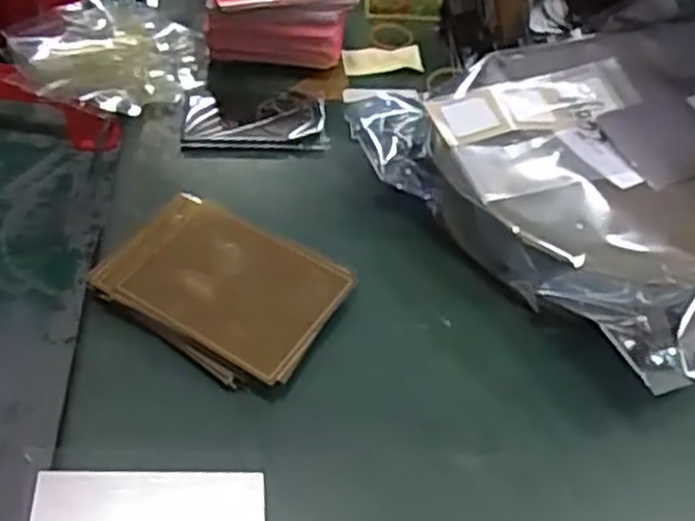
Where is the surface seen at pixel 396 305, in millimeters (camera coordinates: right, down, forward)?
(24, 24, 415)

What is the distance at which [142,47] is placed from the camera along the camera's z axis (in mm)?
532

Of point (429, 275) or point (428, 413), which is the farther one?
point (429, 275)

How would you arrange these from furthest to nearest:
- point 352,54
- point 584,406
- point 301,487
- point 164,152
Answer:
point 352,54 → point 164,152 → point 584,406 → point 301,487

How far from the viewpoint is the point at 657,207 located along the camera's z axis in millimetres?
424

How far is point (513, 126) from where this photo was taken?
44.7 centimetres

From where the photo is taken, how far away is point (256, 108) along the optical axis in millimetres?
496

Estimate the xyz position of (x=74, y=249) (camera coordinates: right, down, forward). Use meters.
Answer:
(-0.499, -0.021, 1.371)

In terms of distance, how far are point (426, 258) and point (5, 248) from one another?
118.7 cm

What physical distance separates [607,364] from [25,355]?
1.071 m

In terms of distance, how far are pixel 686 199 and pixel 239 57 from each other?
28.6cm

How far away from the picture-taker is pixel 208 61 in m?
0.538

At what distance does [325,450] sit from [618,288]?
0.159m

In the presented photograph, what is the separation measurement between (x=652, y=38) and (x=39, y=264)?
1136 mm

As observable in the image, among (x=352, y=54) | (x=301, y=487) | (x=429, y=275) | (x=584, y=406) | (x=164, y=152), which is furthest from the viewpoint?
(x=352, y=54)

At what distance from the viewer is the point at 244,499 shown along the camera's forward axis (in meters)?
0.335

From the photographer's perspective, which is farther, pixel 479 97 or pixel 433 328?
pixel 479 97

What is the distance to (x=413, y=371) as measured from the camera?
38.3 centimetres

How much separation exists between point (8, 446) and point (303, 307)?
0.931 meters

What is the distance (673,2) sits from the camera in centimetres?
50.2

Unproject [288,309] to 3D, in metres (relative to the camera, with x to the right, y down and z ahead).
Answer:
(-0.030, 0.025, 0.389)

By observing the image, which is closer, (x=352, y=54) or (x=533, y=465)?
(x=533, y=465)

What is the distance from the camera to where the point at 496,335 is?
0.409 m
